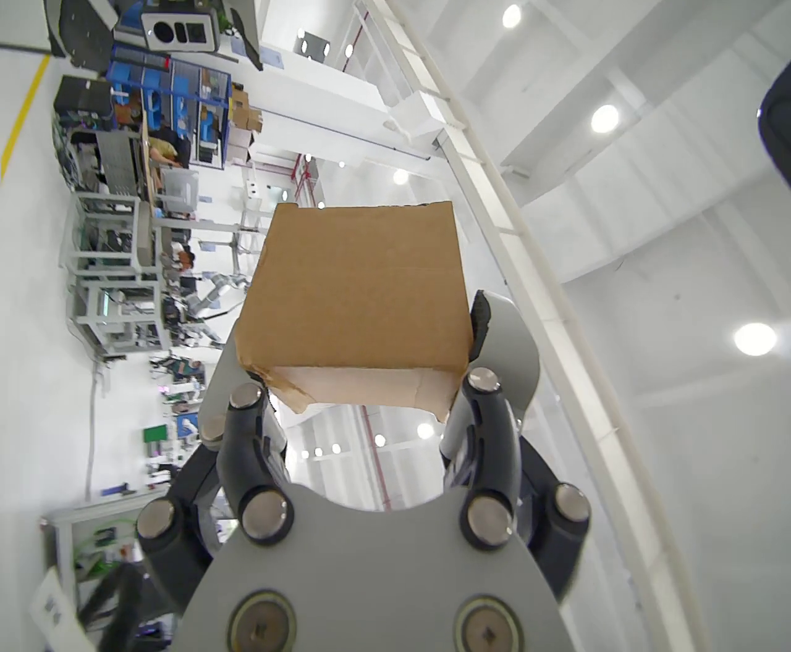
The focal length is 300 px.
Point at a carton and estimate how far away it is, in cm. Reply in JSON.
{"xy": [355, 309], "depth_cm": 10.6}
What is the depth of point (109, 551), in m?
2.087
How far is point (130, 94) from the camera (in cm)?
331.2
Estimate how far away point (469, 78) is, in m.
4.352
